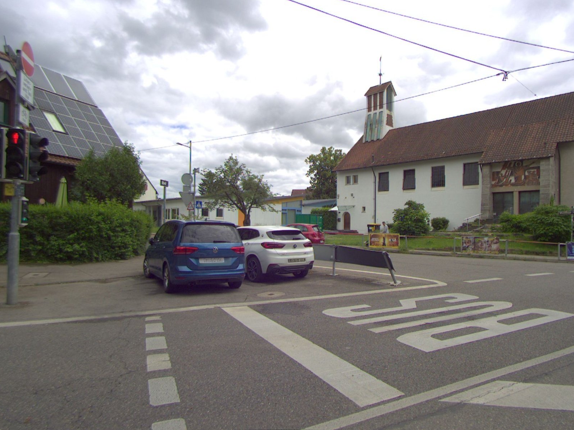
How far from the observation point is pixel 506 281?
30.9ft

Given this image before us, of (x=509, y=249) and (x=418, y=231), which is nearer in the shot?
(x=509, y=249)

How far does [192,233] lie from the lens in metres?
7.51

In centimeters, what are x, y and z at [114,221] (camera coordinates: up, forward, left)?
(-25, 1302, 639)

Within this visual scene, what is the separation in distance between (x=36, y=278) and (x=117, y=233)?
472 centimetres

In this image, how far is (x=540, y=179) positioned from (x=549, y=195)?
4.97 feet

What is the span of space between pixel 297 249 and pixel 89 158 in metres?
9.89

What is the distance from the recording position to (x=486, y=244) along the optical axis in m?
19.7

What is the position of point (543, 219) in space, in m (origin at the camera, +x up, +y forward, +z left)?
(-0.27, 21.82, -15.60)

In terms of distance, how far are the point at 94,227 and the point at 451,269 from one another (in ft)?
40.2

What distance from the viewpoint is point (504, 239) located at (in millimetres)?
19533

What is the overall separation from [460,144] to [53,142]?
35.2 m

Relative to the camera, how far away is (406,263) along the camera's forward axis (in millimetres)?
13124

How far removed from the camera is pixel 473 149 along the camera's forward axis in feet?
113

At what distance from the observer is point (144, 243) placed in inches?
664

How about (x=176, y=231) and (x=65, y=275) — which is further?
(x=65, y=275)

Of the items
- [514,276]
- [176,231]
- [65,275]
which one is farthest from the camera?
[514,276]

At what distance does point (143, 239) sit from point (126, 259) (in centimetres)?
406

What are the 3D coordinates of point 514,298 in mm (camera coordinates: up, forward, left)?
(-1638, 7305, -4639)

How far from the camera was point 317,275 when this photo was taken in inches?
401

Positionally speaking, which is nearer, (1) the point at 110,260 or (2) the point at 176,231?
(2) the point at 176,231

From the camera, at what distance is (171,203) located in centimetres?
4178

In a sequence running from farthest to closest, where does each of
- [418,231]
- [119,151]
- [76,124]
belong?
1. [418,231]
2. [76,124]
3. [119,151]
